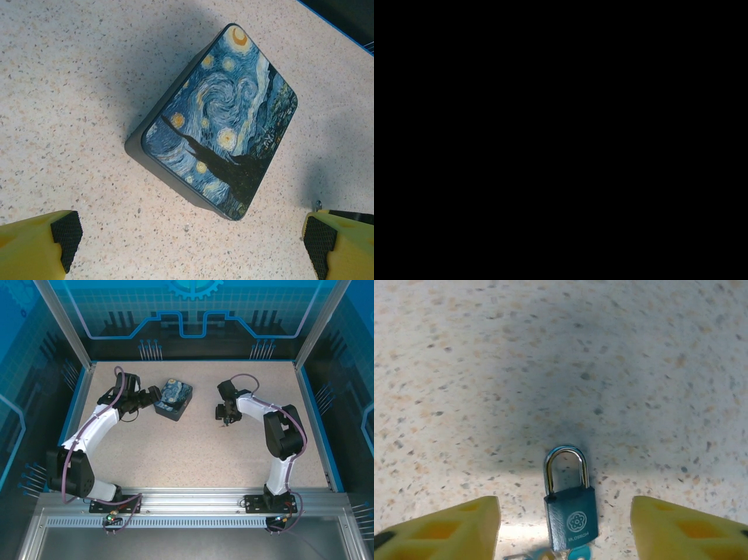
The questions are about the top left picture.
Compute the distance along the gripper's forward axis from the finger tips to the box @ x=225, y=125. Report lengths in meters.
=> Around 0.138 m
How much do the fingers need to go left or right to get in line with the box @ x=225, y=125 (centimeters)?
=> Right: 3.4 cm
